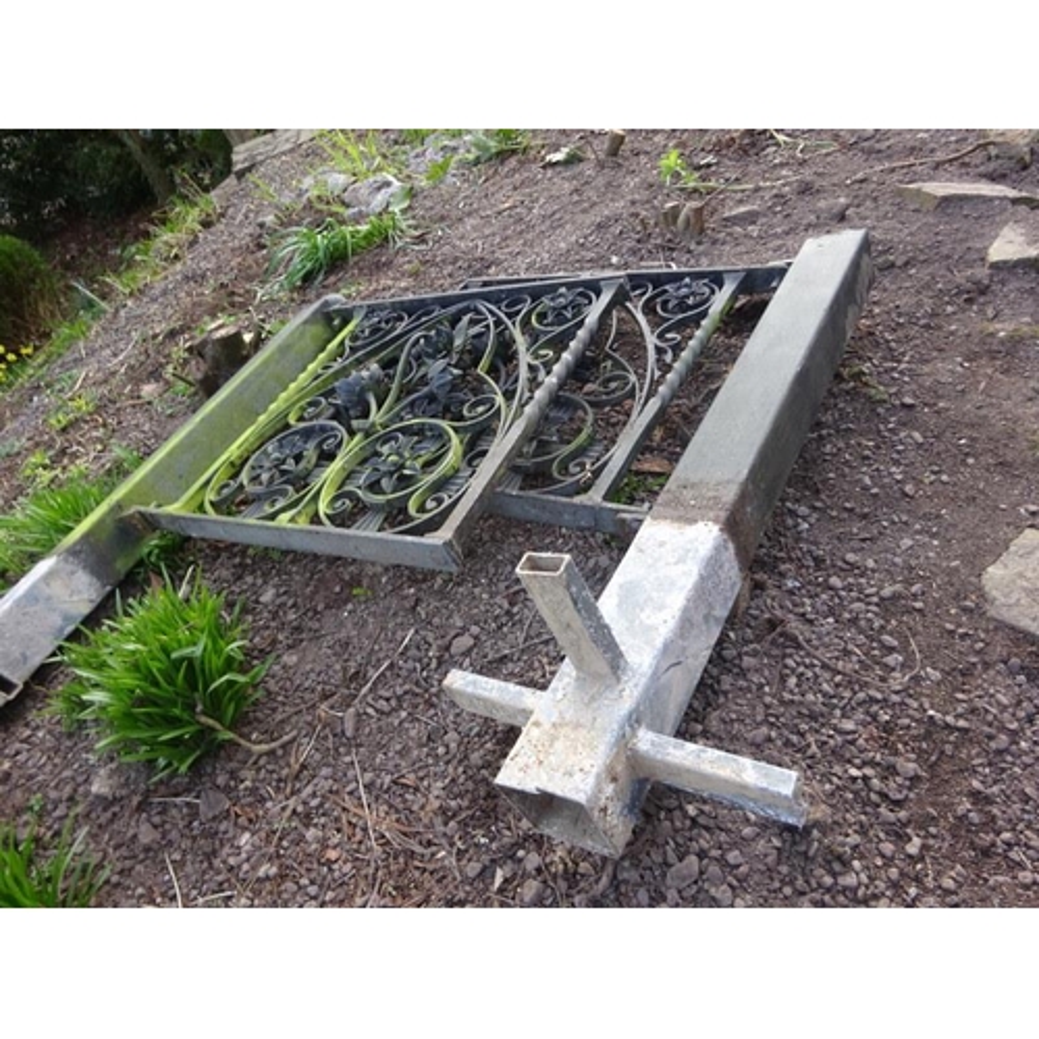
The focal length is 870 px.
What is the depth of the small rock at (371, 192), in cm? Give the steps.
Opposite edges: (342, 202), (406, 185)
Real size ≈ 39.8 cm
Size in the image = √((406 - 342)² + (202 - 185)²) = 66 px
Distance = focal length × real size / size in the image = 870 × 39.8 / 66 = 524.6 cm
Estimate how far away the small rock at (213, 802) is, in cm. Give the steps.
Opposite edges: (209, 787), (209, 821)
Real size ≈ 8.9 cm
Size in the image = 821 - 787 = 34 px
Distance = focal length × real size / size in the image = 870 × 8.9 / 34 = 227.7 cm
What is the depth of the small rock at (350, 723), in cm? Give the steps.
Opposite edges: (350, 706), (350, 739)
Real size ≈ 8.7 cm
Size in the image = 739 - 706 = 33 px
Distance = focal length × real size / size in the image = 870 × 8.7 / 33 = 229.4 cm
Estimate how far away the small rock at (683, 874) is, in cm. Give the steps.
Opposite edges: (666, 884), (700, 861)
Real size ≈ 8.2 cm
Size in the image = √((700 - 666)² + (884 - 861)²) = 41 px
Distance = focal length × real size / size in the image = 870 × 8.2 / 41 = 174.0 cm
